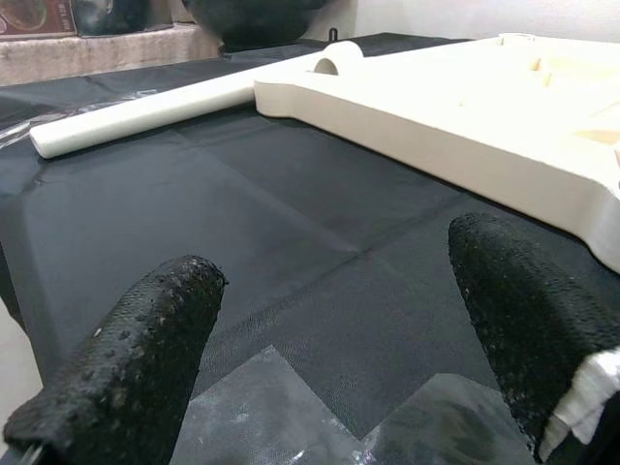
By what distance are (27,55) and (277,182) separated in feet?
3.169

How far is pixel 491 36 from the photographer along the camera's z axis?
80.0cm

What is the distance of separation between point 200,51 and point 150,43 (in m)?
0.142

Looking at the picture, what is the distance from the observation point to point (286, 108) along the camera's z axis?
398 millimetres

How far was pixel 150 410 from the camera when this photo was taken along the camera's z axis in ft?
0.215

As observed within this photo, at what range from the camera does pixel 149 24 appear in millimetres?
1093

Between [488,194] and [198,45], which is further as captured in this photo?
[198,45]

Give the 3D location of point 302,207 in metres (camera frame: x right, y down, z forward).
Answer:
(-0.007, -0.015, 0.252)

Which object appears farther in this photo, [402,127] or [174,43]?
[174,43]

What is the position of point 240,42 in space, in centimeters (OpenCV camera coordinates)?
(-17.6, -45.7, 94.6)

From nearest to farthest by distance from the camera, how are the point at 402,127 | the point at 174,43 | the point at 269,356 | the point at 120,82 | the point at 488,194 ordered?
the point at 269,356 → the point at 488,194 → the point at 402,127 → the point at 120,82 → the point at 174,43

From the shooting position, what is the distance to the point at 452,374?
146mm

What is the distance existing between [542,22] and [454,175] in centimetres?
65.6

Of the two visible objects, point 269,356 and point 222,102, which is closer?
point 269,356

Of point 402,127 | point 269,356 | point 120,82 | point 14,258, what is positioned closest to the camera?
point 269,356

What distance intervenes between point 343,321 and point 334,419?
0.045 m

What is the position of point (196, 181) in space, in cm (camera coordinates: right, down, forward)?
(-8.5, -3.6, 28.4)

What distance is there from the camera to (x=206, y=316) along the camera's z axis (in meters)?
0.091

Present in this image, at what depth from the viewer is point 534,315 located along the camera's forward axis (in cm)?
6.6

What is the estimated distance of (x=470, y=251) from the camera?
8.8 centimetres

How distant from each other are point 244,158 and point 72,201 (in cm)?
12.6

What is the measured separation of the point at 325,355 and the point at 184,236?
11.5 cm

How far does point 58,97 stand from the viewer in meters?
0.470
